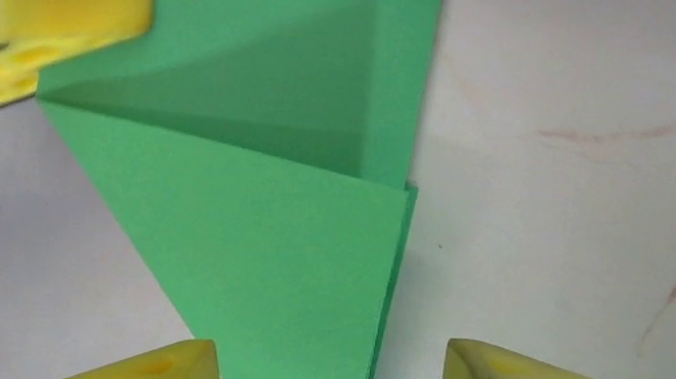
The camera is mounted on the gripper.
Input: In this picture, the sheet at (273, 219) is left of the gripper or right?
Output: left
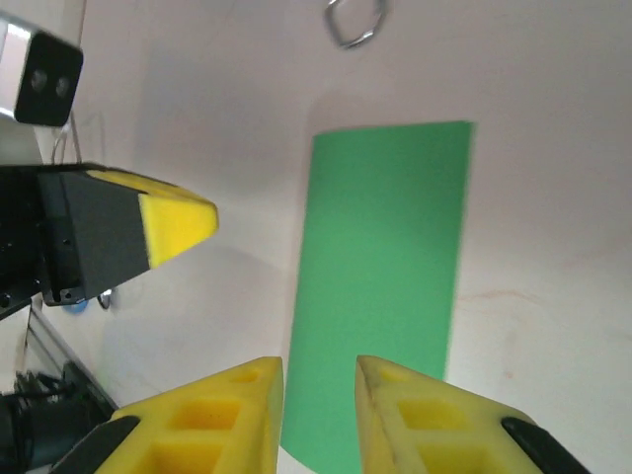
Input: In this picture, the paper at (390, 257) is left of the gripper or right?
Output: right
